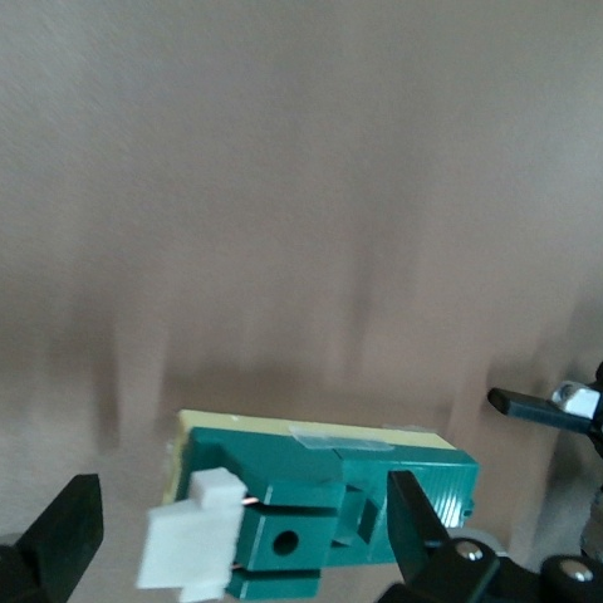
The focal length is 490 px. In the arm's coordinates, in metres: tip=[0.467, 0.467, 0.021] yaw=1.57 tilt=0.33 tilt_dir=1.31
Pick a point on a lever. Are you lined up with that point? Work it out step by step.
Lever: pixel (192, 545)
Spot straight below the gripper: (244, 480)
Offset right in the image ≈ -0.021 m
Offset up in the image ≈ -0.003 m
Image right, in the arm's axes = (cos(yaw), sin(yaw)) = (cos(1.57), sin(1.57)) = (0.001, 1.000)
Image up, in the arm's axes = (-sin(yaw), cos(yaw)) = (-1.000, 0.001)
Move = offset right × image right + offset up × image up = -0.021 × (0.001, 1.000) + (-0.003) × (-1.000, 0.001) = (0.003, -0.021) m
Goal = tip + move = (0.467, 0.467) + (0.003, -0.021) = (0.470, 0.446) m
Length of the move = √(0.003² + (-0.021)²) = 0.021 m
Lined up (within 0.02 m)? 0.021 ≥ 0.02, so no
